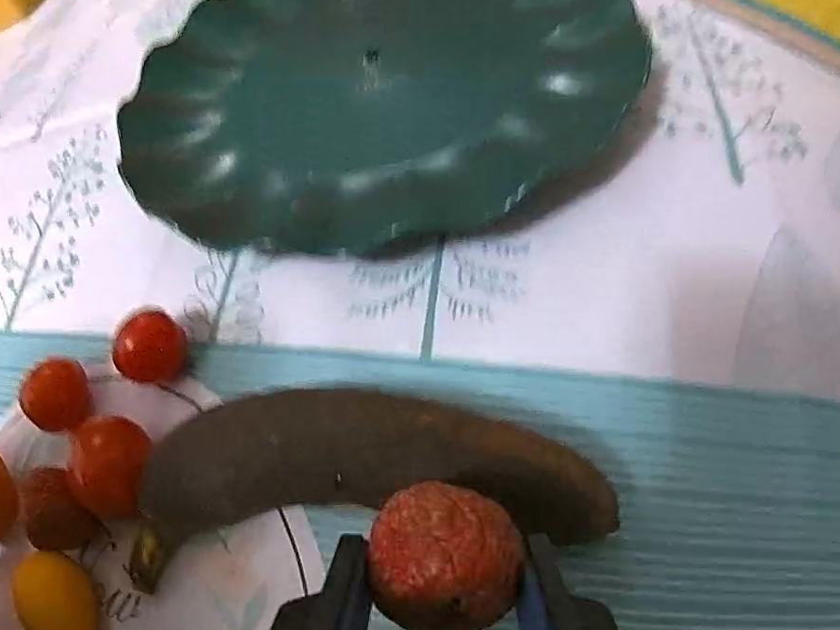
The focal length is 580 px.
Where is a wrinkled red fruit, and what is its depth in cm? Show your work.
Position in the image: (442, 545)
Edge pixels: (369, 548), (518, 572)
Apparent span = sqrt((518 - 369)**2 + (572 - 548)**2) = 151 px
Actual span ~ 2.9 cm
Depth = focal length * actual span / apparent span = 580 * 2.9 / 151 = 11.1 cm
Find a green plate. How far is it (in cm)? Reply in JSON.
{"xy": [379, 90], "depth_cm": 22.6}
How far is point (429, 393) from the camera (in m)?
0.183
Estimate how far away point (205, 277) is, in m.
0.210
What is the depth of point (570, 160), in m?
0.178
